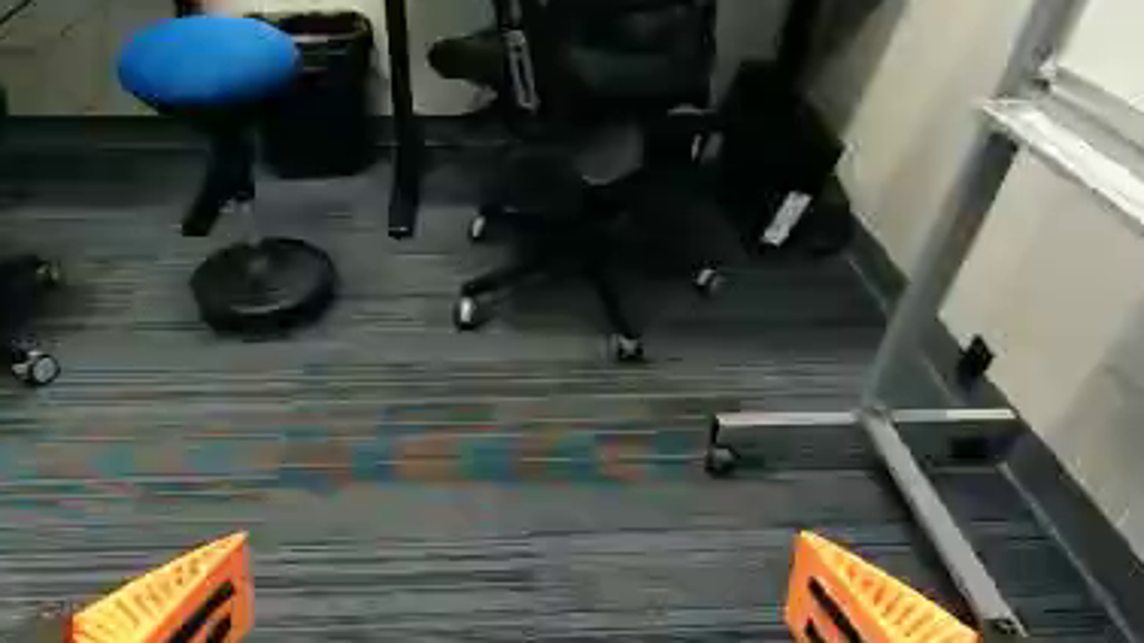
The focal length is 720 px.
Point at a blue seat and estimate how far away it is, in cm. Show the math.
Position in the image: (207, 62)
Opposite edges: (119, 63), (298, 63)
Size in the image = 298 - 119 = 179 px
Physical size: about 30.6 cm
Depth = focal length * physical size / size in the image = 720 * 30.6 / 179 = 123.1 cm
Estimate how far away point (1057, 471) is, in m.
1.225
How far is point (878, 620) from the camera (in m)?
0.141
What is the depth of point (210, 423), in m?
1.424
